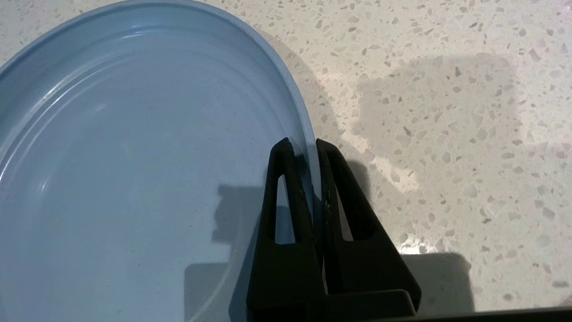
Input: Report the depth value at the pale blue plate @ (127, 172).
(1) 6.3 in (2) 11.8 in
Output: (1)
Input: In this photo, does pixel (363, 73) lie less than 10 in from the point the shot was taken from?
(1) No (2) Yes
Output: (2)
Input: I want to know how far pixel (55, 272) is from the camera.
(1) 11.8 in (2) 6.0 in
Output: (2)
Input: What distance is pixel (10, 256) from the camera at?
(1) 2.5 in (2) 6.2 in (3) 3.9 in
Output: (2)
Input: How far away from the viewer does pixel (123, 308) sit?
(1) 8.6 in (2) 5.5 in (3) 13.6 in
Output: (2)
Input: How much distance separates the camera from pixel (399, 166)?
(1) 5.2 in (2) 3.1 in (3) 14.6 in (4) 8.7 in
Output: (1)
Input: What's the distance between pixel (55, 272) and the pale blue plate @ (127, 172)?
(1) 1.2 in (2) 2.4 in
Output: (2)
